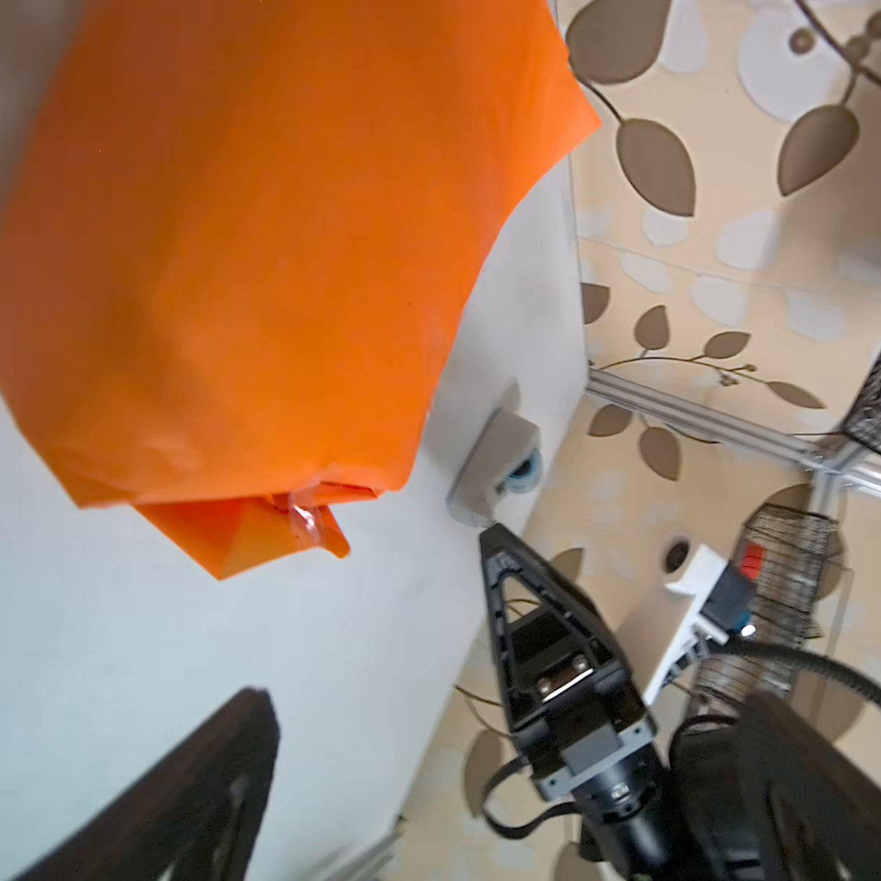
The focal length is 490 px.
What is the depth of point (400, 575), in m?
0.45
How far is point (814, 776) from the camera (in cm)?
7.2
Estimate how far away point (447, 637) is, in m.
0.64
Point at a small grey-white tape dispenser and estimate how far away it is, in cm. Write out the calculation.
Position in the image: (497, 457)
Edges: (472, 526), (530, 422)
Size in the image = sqrt((530 - 472)**2 + (526 - 422)**2) = 119 px
Physical size ~ 11.6 cm
Depth = focal length * physical size / size in the image = 490 * 11.6 / 119 = 47.8 cm
